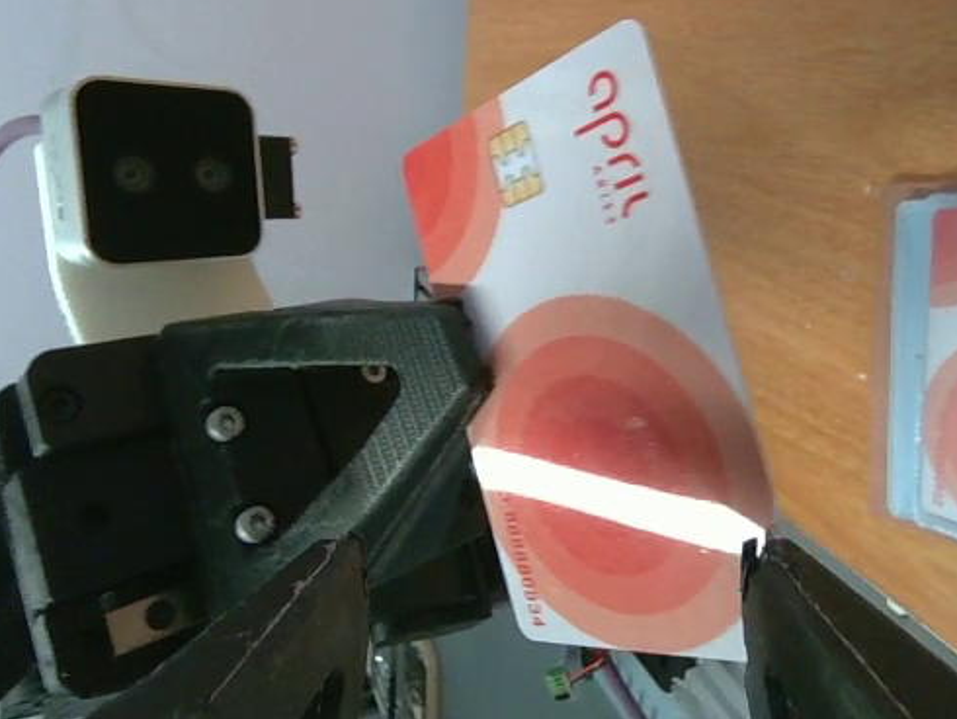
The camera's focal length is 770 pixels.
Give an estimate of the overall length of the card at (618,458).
Roughly 0.083 m.
